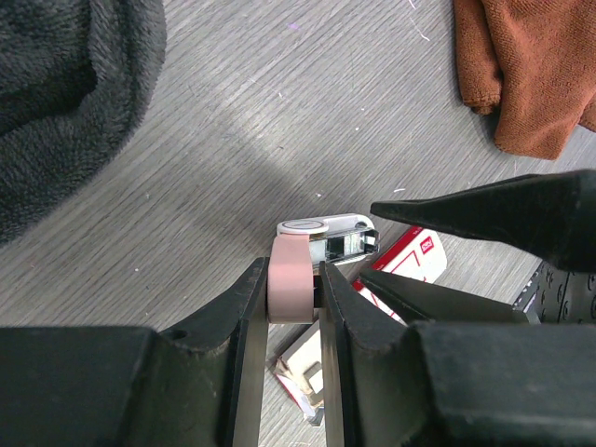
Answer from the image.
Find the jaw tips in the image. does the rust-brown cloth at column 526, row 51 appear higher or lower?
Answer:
higher
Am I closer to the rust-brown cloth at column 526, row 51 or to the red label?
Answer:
red label
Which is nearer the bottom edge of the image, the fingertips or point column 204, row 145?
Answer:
the fingertips
